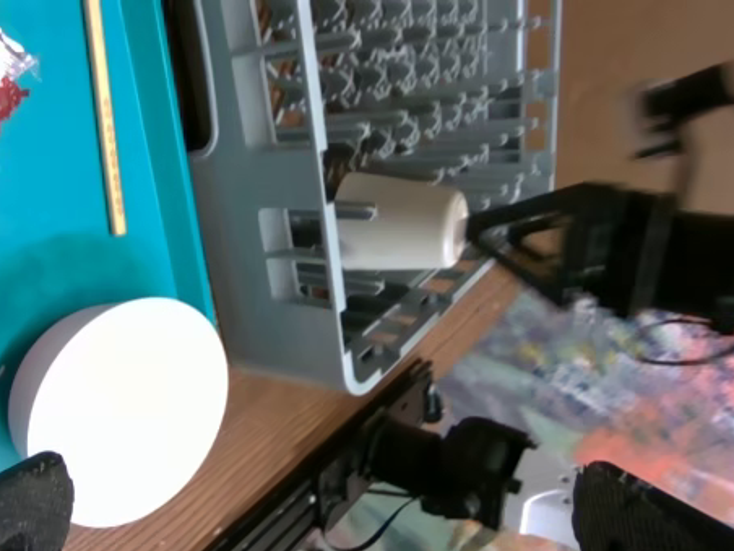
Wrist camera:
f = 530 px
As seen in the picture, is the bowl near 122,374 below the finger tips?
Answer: no
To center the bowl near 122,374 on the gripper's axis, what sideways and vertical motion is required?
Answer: 11.5 cm to the left and 10.2 cm down
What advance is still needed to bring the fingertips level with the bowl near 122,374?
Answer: 17.9 cm
